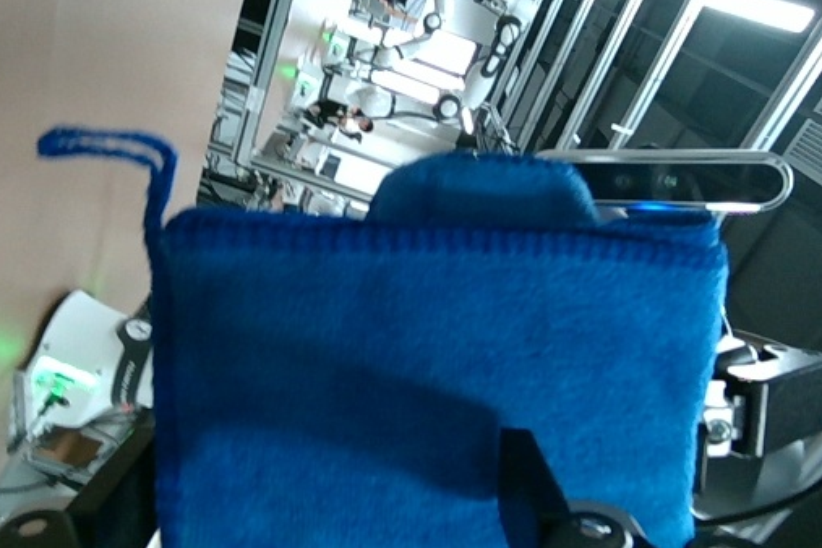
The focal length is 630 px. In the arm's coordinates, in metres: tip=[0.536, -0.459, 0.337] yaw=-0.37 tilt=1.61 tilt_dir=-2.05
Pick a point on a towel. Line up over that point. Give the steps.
Towel: at (347, 365)
Going straight down, the gripper lands: left of the picture
Offset right in the picture: about 0.037 m
Offset up in the picture: about 0.016 m
Picture right, in the arm's axes = (cos(yaw), sin(yaw)) = (cos(-0.37), sin(-0.37)) = (0.932, -0.362)
Picture up, in the arm's axes = (-sin(yaw), cos(yaw)) = (0.362, 0.932)
Move = offset right * picture right + offset up * picture up = 0.037 * (0.932, -0.362) + 0.016 * (0.362, 0.932) = (0.040, 0.002) m
Goal = tip + move = (0.536, -0.459) + (0.040, 0.002) = (0.576, -0.457) m
Length of the move = sqrt(0.040^2 + 0.002^2) = 0.040 m
Already lined up (within 0.02 m)? 0.040 >= 0.02, so no
